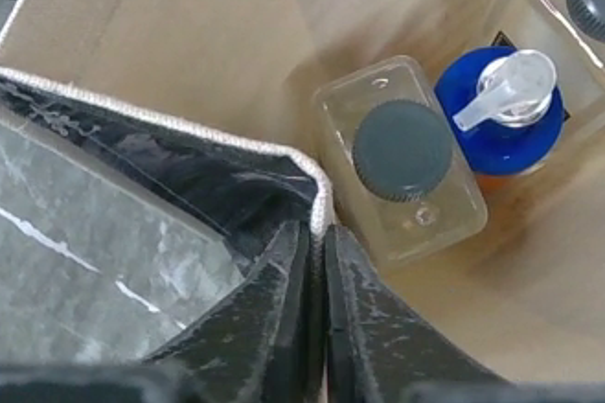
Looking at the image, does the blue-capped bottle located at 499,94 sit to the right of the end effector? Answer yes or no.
yes
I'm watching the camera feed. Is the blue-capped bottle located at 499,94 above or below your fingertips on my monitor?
above
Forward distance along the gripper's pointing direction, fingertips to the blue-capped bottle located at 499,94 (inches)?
around 3.9 in
